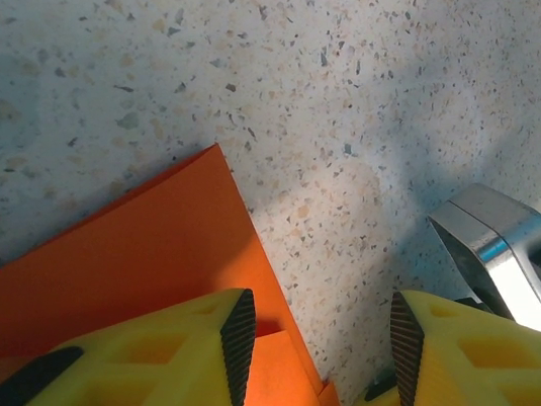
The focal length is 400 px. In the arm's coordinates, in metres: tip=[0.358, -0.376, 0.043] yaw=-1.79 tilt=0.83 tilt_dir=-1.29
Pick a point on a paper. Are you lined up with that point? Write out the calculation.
Paper: pixel (125, 245)
Spot straight below the gripper: (254, 274)
Gap right in the picture ≈ -0.035 m
Gap up in the picture ≈ 0.017 m
Picture right, in the arm's axes = (cos(yaw), sin(yaw)) = (cos(-1.79), sin(-1.79)) = (-0.217, -0.976)
Picture up, in the arm's axes = (-sin(yaw), cos(yaw)) = (0.976, -0.217)
Move = gap right × picture right + gap up × picture up = -0.035 × (-0.217, -0.976) + 0.017 × (0.976, -0.217) = (0.024, 0.030) m
Target = tip + move = (0.358, -0.376) + (0.024, 0.030) = (0.382, -0.346) m
Length of the move = √(0.024² + 0.030²) = 0.038 m
Lined up (within 0.02 m)? 0.038 ≥ 0.02, so no
